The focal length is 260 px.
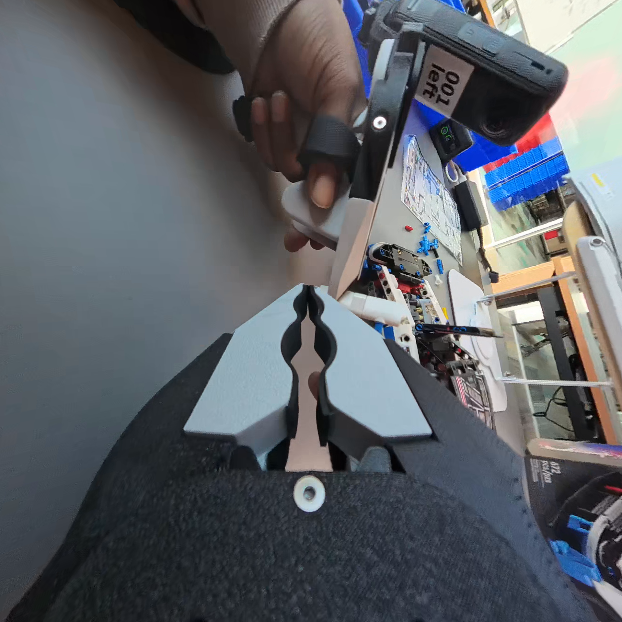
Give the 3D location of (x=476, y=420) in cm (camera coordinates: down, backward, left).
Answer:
(2.8, -6.7, -4.3)

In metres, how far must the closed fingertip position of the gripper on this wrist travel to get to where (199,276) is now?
0.070

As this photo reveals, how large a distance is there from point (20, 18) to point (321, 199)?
17.3 cm

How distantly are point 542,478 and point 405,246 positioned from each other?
449 mm

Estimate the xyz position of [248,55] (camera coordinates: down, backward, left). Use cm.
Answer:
(-15.5, -15.9, 3.8)

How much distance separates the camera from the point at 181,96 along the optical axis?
181 millimetres

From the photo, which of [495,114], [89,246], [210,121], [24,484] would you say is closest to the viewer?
[24,484]

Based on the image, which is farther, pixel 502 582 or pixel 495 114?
pixel 495 114

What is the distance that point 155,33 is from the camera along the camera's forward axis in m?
0.176

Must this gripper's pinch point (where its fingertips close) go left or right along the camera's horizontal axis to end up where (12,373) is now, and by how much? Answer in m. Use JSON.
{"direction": "left", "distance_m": 0.118}

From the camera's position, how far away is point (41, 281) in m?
0.115

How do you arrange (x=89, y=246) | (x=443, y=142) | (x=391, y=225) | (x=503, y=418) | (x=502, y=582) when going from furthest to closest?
(x=443, y=142), (x=503, y=418), (x=391, y=225), (x=89, y=246), (x=502, y=582)

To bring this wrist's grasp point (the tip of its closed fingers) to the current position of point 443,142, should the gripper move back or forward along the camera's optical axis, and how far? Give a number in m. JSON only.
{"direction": "forward", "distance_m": 0.379}

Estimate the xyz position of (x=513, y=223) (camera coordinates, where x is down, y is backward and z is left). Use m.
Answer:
(-1.580, -4.724, -3.662)

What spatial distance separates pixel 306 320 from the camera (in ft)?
0.684

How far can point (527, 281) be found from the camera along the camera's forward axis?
2.128m

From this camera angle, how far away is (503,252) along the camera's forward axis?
12.467 ft

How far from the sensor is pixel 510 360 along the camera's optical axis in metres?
2.957

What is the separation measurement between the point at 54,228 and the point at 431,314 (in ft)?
0.968

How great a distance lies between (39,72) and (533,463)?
71.5cm

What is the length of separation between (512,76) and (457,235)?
0.392 metres

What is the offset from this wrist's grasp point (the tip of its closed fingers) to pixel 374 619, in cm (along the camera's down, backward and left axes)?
(5.8, 11.6, -0.9)

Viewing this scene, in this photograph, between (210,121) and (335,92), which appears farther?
(210,121)

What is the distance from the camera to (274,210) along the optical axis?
0.699 feet

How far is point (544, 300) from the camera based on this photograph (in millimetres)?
1446

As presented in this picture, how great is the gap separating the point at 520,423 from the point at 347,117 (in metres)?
0.598
